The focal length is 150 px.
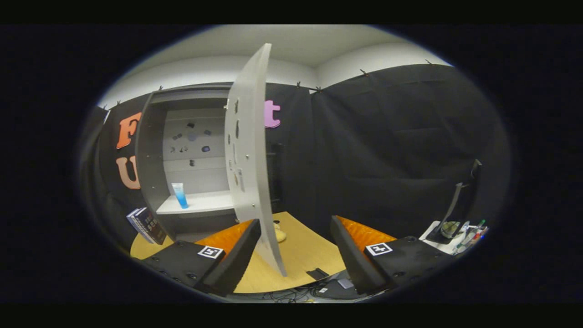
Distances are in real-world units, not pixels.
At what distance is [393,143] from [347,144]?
0.36 meters

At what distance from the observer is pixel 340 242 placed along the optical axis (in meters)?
0.11

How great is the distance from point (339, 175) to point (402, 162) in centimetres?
53.2

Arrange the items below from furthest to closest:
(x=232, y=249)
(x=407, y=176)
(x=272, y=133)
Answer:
(x=272, y=133), (x=407, y=176), (x=232, y=249)

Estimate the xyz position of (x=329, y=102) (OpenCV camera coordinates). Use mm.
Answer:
(308, -687, 1183)

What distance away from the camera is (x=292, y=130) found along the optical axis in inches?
46.20

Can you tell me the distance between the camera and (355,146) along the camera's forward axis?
102.6 cm

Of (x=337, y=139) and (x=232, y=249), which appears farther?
(x=337, y=139)

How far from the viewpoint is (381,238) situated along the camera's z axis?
88 mm

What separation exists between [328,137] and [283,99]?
0.54 metres

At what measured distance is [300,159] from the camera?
4.008 ft

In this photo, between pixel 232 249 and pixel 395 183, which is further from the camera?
pixel 395 183

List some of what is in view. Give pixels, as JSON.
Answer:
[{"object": "blue-and-white tube", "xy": [180, 195]}, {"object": "dark book", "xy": [146, 225]}, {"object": "grey cabinet", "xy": [153, 150]}, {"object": "wooden table", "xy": [304, 255]}]

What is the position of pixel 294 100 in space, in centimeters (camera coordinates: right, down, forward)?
(0.3, -69.0, 116.5)

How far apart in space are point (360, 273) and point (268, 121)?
3.826ft

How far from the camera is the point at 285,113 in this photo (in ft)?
3.74

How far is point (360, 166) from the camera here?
100.5 cm

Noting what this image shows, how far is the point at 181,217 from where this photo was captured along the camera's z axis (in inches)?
30.97
